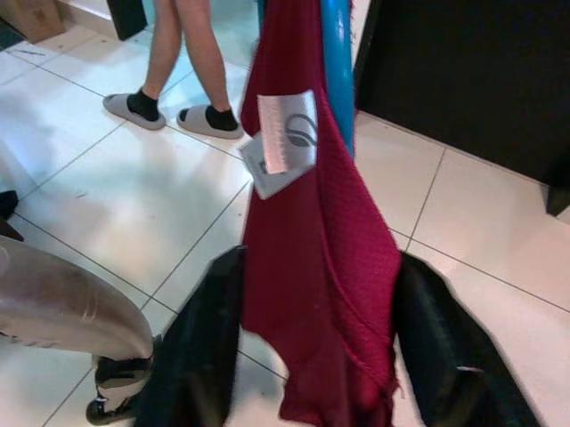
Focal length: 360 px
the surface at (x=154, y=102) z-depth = 128.4cm.
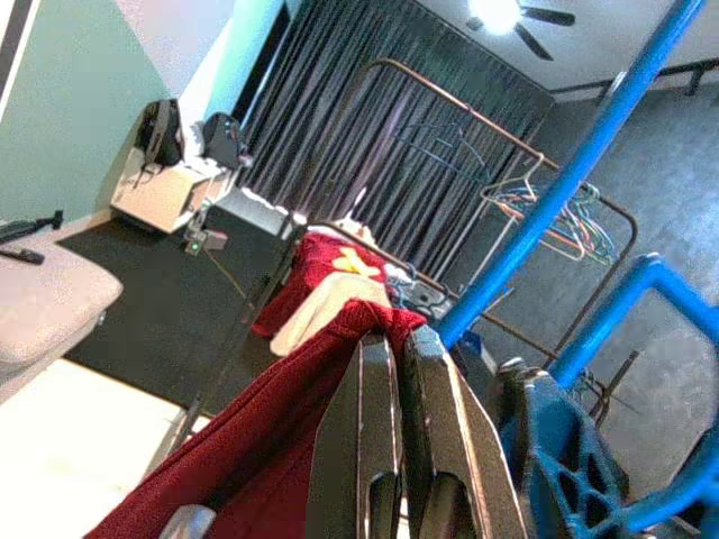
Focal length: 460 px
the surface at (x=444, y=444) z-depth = 6.9cm.
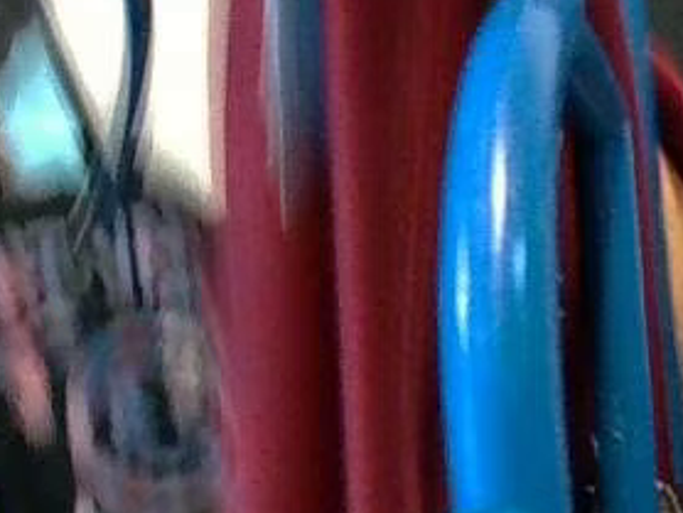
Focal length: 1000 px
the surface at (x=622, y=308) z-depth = 8.4cm.
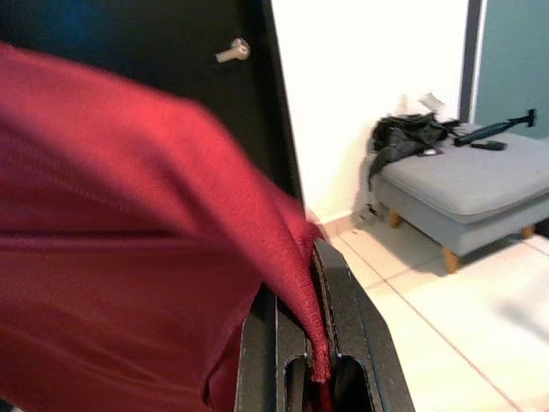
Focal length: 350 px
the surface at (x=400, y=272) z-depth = 125.1cm.
